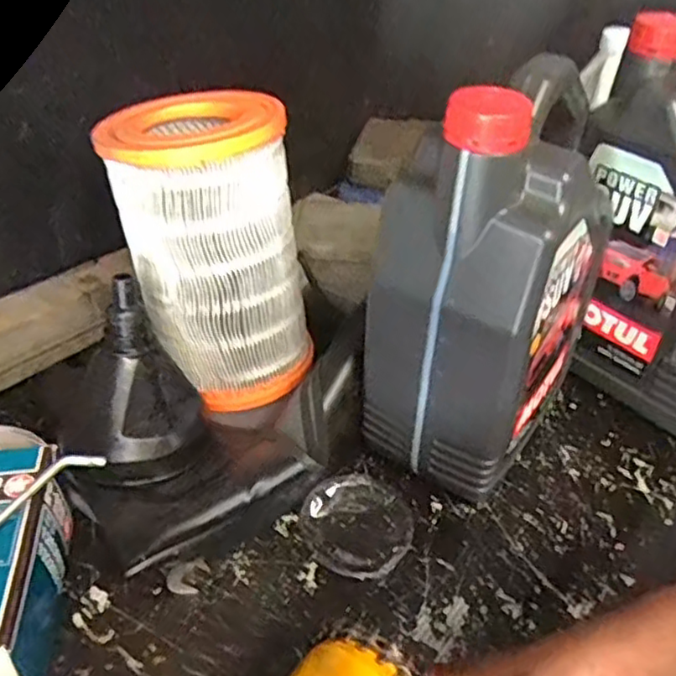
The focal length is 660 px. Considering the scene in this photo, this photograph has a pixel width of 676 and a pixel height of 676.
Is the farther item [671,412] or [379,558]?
[671,412]

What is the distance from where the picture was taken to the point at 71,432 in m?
0.660

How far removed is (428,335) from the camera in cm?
50.7

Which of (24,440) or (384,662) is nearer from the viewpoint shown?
(384,662)

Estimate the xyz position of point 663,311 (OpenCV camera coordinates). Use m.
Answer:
(0.303, -0.025, 0.615)

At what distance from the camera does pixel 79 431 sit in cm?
66.4

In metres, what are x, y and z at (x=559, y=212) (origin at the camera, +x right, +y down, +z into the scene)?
(0.146, -0.083, 0.435)

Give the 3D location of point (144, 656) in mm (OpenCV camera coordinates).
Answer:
(-144, 237, 492)

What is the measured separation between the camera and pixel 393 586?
21.04 inches

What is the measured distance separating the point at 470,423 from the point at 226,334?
0.234 m

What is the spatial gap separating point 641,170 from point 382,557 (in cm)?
40.0

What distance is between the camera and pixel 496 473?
566 mm

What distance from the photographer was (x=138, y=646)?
498 millimetres

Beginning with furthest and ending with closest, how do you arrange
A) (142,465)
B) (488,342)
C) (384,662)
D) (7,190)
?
1. (7,190)
2. (142,465)
3. (488,342)
4. (384,662)

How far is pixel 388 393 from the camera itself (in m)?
0.572

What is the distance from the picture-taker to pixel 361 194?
966mm

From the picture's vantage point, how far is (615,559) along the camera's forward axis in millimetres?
555

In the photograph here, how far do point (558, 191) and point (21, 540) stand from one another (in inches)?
17.56

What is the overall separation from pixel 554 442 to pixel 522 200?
11.97 inches

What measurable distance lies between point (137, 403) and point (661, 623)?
40.2cm

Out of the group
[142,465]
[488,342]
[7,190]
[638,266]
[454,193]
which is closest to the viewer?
[454,193]

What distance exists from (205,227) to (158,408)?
155 mm

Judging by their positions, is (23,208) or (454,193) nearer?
(454,193)
